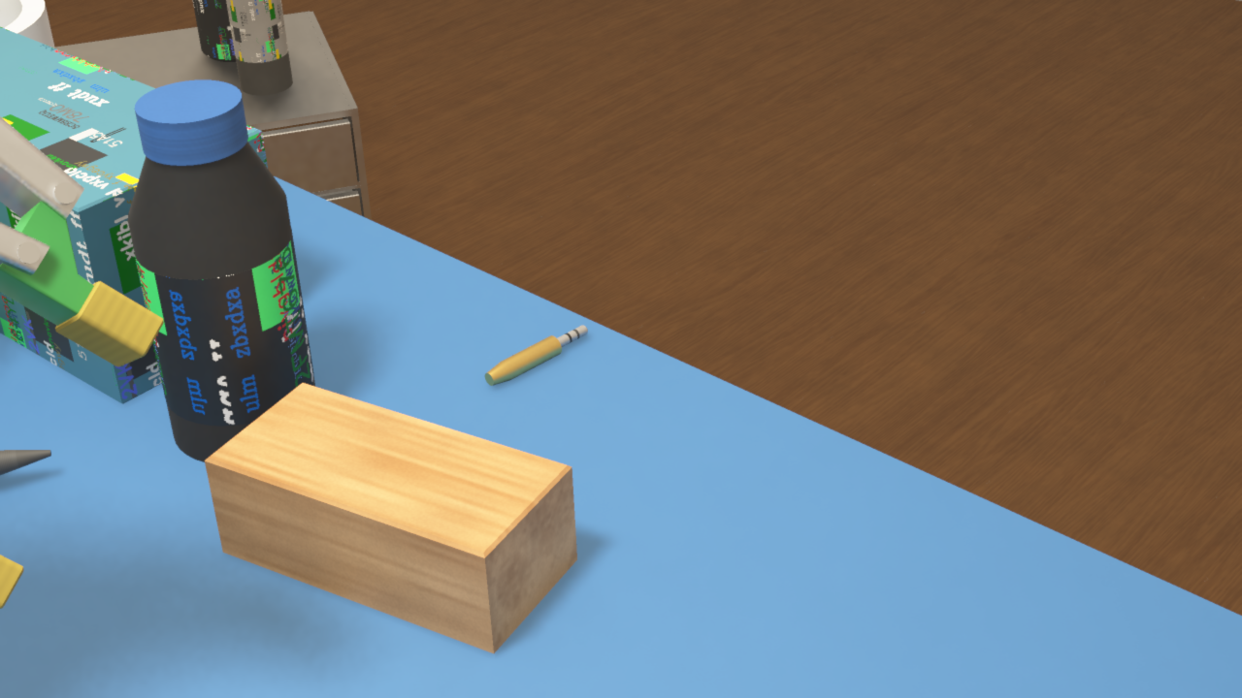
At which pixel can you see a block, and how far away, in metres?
(396, 514), 0.445 metres

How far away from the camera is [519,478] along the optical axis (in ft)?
1.497

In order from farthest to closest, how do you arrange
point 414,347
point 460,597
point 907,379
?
point 907,379 > point 414,347 > point 460,597

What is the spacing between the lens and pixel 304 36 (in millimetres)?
2090

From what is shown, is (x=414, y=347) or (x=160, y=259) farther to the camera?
(x=414, y=347)

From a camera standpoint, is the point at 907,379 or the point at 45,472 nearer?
the point at 45,472

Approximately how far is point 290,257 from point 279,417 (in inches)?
2.05

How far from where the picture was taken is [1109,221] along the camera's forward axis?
257.9 cm

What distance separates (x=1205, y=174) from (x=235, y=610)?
8.165 ft

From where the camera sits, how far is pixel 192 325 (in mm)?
497

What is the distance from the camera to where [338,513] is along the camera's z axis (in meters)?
0.451

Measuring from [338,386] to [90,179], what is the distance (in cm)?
10.2

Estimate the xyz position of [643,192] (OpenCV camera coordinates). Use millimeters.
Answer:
(36, -250, 2709)

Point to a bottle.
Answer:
(215, 266)

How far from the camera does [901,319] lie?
2.360 metres

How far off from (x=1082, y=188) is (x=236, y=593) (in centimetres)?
237.5

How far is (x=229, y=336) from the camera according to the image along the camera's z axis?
499 millimetres

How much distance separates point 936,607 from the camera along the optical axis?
0.459m

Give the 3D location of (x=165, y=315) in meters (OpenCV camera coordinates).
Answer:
(-0.134, -0.010, 0.499)
